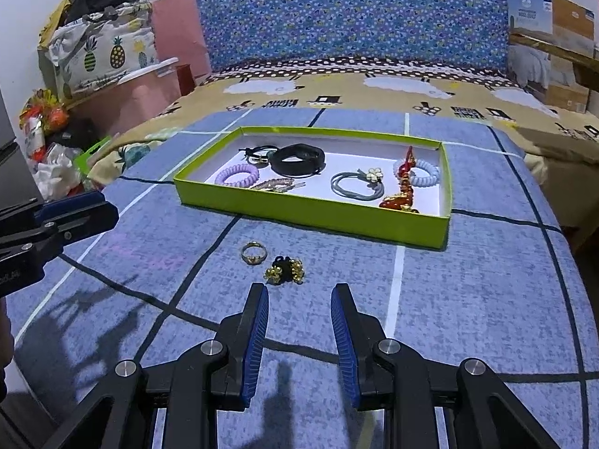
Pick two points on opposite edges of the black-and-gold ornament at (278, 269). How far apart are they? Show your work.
Real size: about 2.9 cm
Opposite edges: (265, 271), (303, 268)
Size in the image = sqrt((303 - 265)^2 + (271 - 268)^2) = 38 px
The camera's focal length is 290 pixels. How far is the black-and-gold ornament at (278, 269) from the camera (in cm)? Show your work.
Distance from the camera = focal length * real size / size in the image = 290 * 2.9 / 38 = 22.1 cm
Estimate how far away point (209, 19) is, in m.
1.290
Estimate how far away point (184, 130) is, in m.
0.518
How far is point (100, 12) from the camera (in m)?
0.685
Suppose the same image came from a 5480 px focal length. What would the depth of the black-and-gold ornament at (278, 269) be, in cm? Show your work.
Distance from the camera = focal length * real size / size in the image = 5480 * 2.9 / 38 = 418.2 cm
